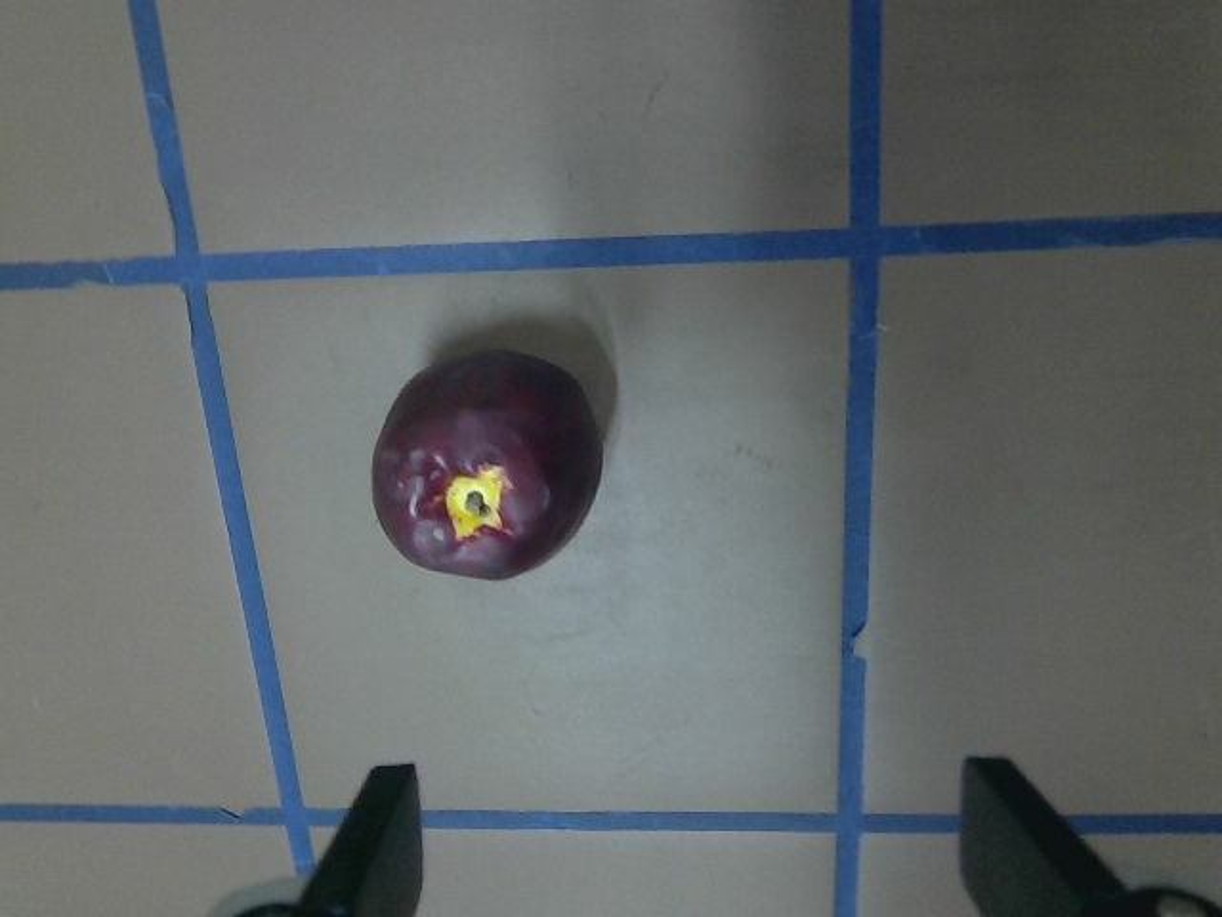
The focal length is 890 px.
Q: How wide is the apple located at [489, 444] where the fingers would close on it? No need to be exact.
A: Roughly 7 cm.
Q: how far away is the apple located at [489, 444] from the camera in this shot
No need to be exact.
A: Approximately 26 cm.
